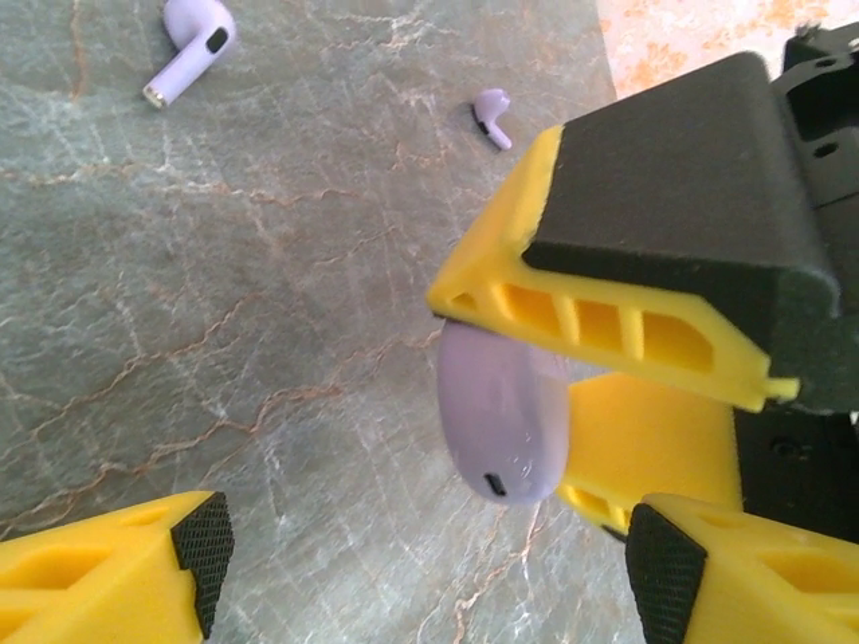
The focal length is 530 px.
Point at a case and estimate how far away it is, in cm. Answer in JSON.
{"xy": [503, 417], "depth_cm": 9.9}
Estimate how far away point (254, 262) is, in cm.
13.6
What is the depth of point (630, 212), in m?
0.072
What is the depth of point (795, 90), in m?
0.088
